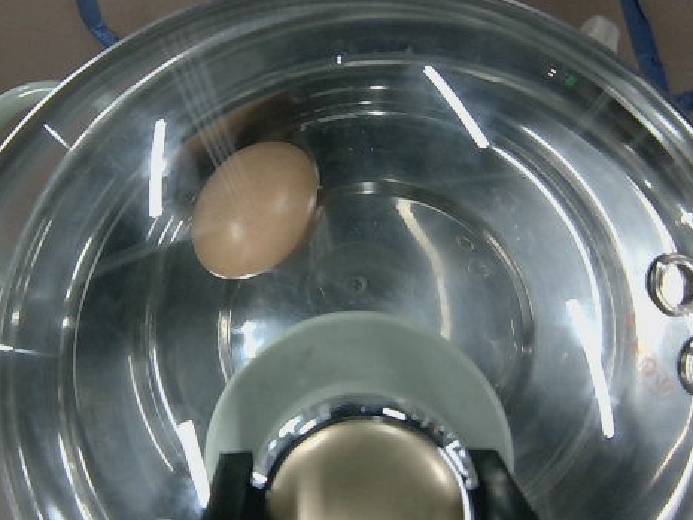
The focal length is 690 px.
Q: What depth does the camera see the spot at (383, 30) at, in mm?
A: 201
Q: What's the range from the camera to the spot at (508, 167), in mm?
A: 250
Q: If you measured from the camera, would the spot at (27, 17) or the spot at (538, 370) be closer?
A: spot at (538, 370)
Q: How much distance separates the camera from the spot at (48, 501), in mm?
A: 213
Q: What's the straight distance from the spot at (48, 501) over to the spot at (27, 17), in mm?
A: 231
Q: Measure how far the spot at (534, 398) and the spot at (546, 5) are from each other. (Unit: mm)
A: 177
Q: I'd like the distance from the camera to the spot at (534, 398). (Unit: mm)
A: 281
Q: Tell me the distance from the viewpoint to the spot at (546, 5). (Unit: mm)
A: 317
